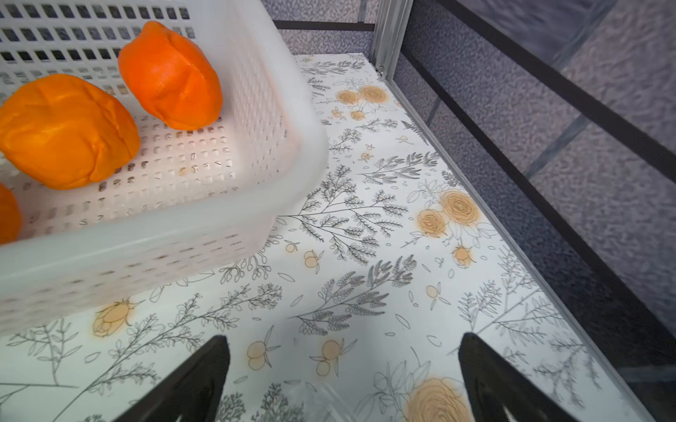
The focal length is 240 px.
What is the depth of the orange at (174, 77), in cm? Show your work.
True size ~ 6.6 cm
Edge pixels: (144, 108), (201, 51)
Size in the image = sqrt((201 - 144)**2 + (108 - 51)**2) = 81 px
Distance = focal length * true size / size in the image = 240 * 6.6 / 81 = 19.6 cm
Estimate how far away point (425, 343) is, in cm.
16.7
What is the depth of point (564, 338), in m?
0.183
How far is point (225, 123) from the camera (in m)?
0.247
